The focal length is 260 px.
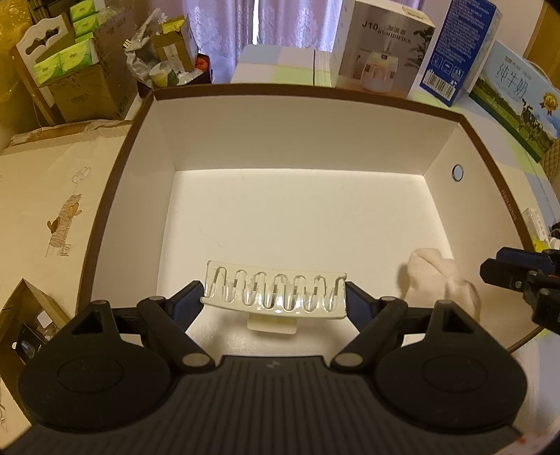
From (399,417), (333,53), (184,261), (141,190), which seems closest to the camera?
(399,417)

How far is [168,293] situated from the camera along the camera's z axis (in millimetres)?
221

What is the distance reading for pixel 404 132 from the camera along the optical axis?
0.25 metres

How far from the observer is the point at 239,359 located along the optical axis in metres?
0.06

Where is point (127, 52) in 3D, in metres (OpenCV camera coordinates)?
(-0.486, -0.563, 0.632)

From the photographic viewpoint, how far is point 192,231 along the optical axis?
0.834 ft

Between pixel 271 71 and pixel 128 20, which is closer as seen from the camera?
pixel 271 71

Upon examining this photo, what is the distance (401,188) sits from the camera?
301 millimetres

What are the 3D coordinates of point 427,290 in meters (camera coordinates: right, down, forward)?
(0.136, 0.061, 0.197)

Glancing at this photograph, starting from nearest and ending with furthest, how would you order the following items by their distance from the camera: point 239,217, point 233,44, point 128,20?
point 239,217 < point 128,20 < point 233,44

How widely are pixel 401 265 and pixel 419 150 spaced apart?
5.53 inches

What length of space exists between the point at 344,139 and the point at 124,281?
243 mm

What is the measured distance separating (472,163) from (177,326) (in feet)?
0.99

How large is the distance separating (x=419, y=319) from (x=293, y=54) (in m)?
0.55

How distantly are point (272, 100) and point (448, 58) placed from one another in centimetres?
44.7

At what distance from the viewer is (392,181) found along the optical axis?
306mm

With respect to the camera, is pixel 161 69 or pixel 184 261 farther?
pixel 161 69

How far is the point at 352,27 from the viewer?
0.937 ft

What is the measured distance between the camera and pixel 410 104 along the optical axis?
0.719 feet

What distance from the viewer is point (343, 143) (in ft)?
0.88

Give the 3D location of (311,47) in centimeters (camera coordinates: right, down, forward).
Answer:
(20.4, -94.6, 117.6)

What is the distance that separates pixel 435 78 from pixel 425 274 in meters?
0.47
